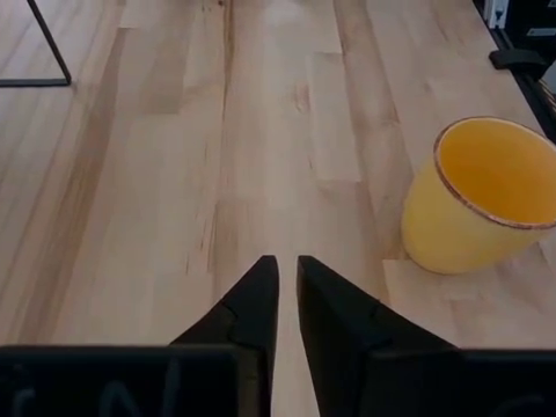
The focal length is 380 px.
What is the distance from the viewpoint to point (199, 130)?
38.2 centimetres

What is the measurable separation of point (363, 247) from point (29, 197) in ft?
0.98

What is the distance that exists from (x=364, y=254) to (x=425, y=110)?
0.20 m

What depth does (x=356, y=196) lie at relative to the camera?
35.0cm

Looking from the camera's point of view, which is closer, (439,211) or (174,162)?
(439,211)

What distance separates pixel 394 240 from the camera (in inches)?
12.90

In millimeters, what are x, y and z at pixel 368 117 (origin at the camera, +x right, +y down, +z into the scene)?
(96, -97, 406)

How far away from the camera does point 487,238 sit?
0.23 meters

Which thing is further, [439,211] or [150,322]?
[150,322]

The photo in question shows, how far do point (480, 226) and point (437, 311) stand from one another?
9.7cm

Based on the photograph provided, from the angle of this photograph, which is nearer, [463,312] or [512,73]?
[463,312]

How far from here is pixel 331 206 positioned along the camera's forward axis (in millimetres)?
342

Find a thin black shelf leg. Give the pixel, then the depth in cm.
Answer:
(52, 46), 37.5 cm

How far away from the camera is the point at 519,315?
0.30 metres

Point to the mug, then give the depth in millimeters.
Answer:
(488, 197), 295 millimeters

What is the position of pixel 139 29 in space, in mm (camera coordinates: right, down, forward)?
(-176, -228, 468)

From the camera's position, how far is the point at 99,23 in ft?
1.54

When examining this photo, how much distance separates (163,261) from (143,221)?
0.04m

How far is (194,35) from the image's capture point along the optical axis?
46.6cm
